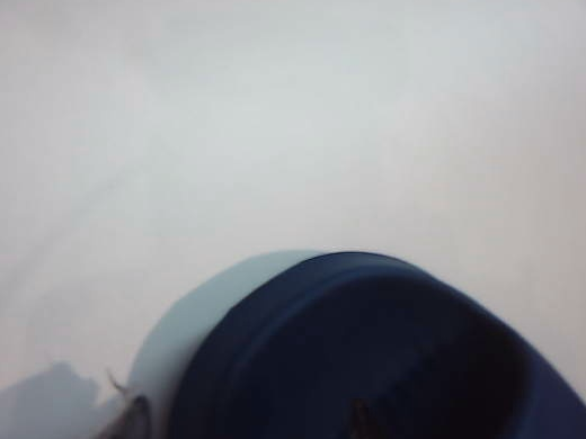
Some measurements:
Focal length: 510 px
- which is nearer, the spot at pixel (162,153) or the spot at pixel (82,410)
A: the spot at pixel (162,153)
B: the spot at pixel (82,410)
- B
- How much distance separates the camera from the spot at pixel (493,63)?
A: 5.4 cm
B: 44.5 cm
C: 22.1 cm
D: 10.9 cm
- C
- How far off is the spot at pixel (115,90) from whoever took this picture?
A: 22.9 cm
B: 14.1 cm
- B
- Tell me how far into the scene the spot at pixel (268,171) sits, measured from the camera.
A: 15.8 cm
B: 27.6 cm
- A
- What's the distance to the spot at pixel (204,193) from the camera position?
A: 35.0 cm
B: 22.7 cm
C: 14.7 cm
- C
